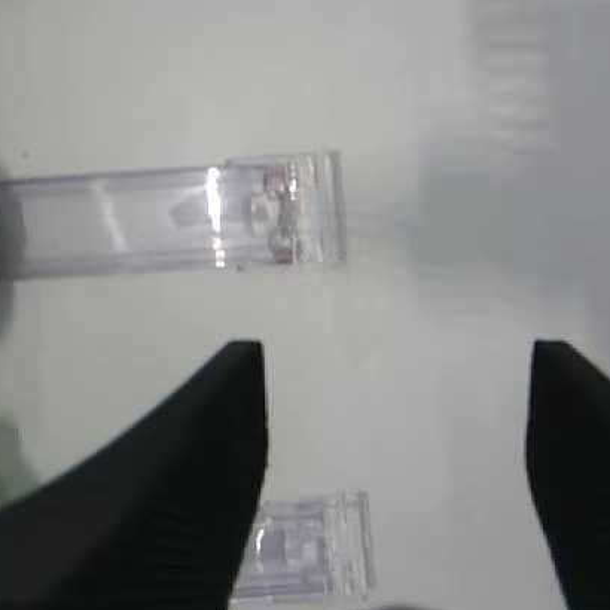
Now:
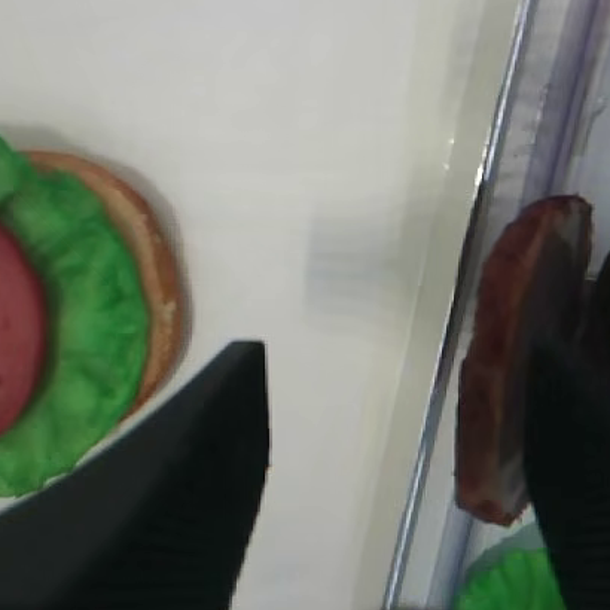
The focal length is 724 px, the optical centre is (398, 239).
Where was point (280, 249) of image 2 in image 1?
out of view
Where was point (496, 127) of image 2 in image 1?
out of view
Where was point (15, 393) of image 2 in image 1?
out of view
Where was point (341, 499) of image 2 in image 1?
out of view
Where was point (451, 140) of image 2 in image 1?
out of view
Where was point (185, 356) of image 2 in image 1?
out of view
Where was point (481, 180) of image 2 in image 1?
out of view
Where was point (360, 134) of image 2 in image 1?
out of view
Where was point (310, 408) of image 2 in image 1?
out of view
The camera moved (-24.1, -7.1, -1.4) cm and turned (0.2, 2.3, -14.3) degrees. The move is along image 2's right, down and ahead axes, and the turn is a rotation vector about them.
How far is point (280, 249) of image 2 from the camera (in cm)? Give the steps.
Match in image 1: out of view, so can't triangulate
Depth by eye: about 24.8 cm
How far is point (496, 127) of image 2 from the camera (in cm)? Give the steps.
Match in image 1: out of view, so can't triangulate
Depth by eye: about 24.2 cm
